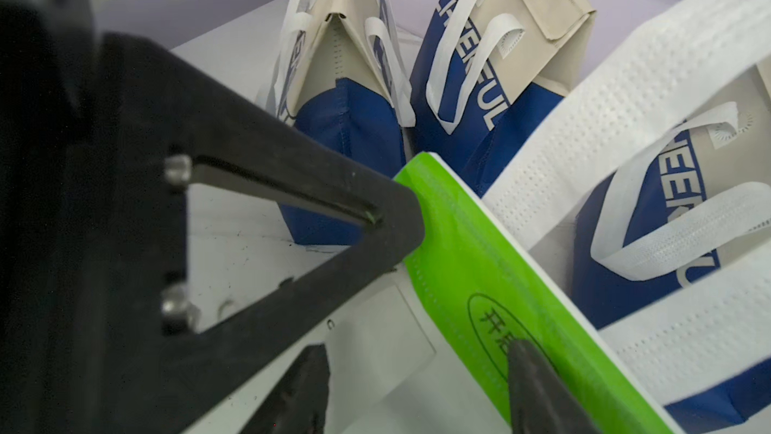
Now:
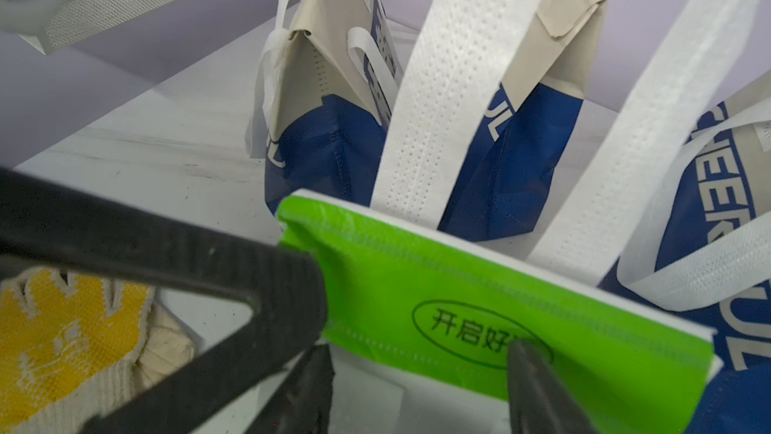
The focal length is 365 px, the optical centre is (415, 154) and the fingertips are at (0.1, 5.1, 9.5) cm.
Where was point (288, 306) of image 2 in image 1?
[403, 220]
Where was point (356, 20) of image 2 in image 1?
[370, 11]
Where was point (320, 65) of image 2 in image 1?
[338, 49]
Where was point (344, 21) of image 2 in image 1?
[362, 11]
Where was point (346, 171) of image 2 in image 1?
[349, 152]
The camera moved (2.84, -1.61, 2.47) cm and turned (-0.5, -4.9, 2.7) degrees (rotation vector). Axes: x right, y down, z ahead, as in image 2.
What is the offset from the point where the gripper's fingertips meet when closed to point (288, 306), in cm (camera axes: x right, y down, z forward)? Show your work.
Match in image 1: (403, 220)
Lens distortion: small
Without the rotation = (403, 220) rotated by (0.5, 4.9, -2.7) degrees = (437, 217)
Shift in x = 437 - 288 = 149 px
Pixels from centre = 437 - 415 = 22 px
Depth = (focal length * move right - pixels from centre * move ahead) / shift = (365 * 2.84 - 22 * 2.47) / 149 = (1036.6 - 54.34) / 149 = 982.26 / 149 = 6.6 cm
Right of the camera ~ -2.3 cm
Down from the camera ~ 2.6 cm
Offset = (right, down, depth) - fingertips = (-2.3, 2.6, 6.6) - (0.1, 5.1, 9.5) = (-2.4, -2.5, -2.9) cm
If I closed now, would that point be between the fingertips? no
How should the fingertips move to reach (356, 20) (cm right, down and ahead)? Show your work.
Match in image 1: (370, 11)
Lens distortion: small
Without the rotation = (370, 11) rotated by (0.5, 4.9, -2.7) degrees = (395, 10)
Shift in x = 395 - 356 = 39 px
Pixels from centre = 395 - 415 = -20 px
Depth = (focal length * move right - pixels from centre * move ahead) / shift = (365 * 2.84 - (-20) * 2.47) / 39 = (1036.6 - (-49.4)) / 39 = 1086 / 39 = 27.8 cm
Right of the camera ~ -4.5 cm
Down from the camera ~ -9.5 cm
Offset = (right, down, depth) - fingertips = (-4.5, -9.5, 27.8) - (0.1, 5.1, 9.5) = (-4.6, -14.6, 18.3) cm
If I closed now, would that point be between the fingertips? no
